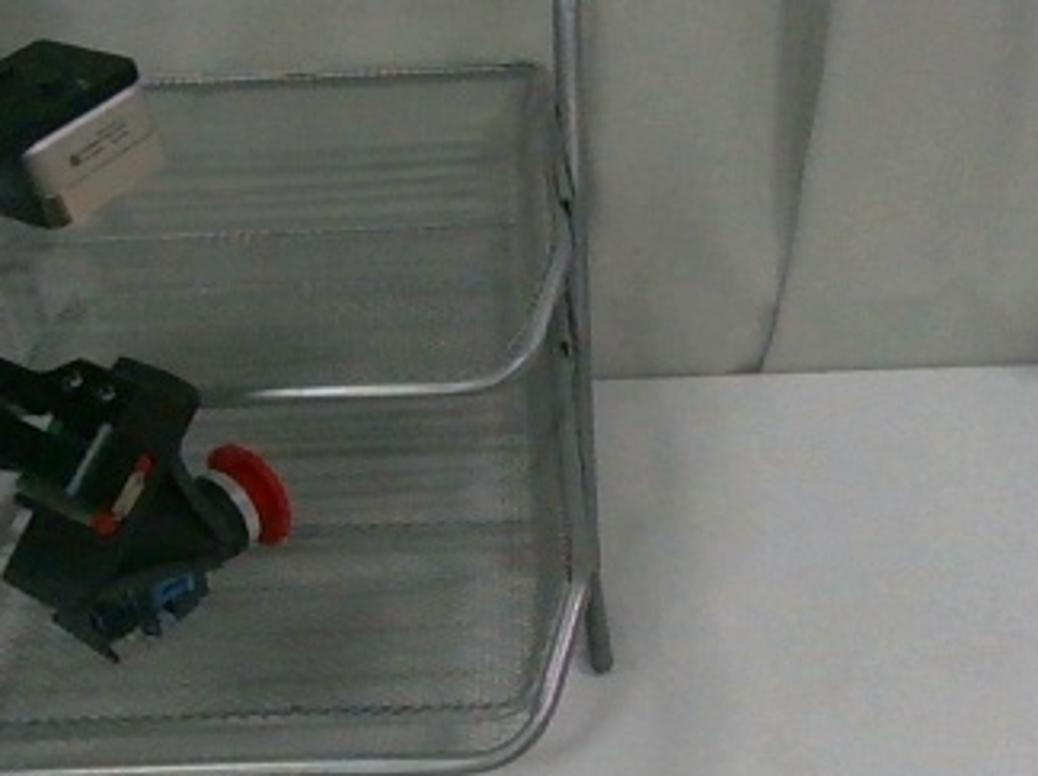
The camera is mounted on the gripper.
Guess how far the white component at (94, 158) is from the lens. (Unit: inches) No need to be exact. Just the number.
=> 12
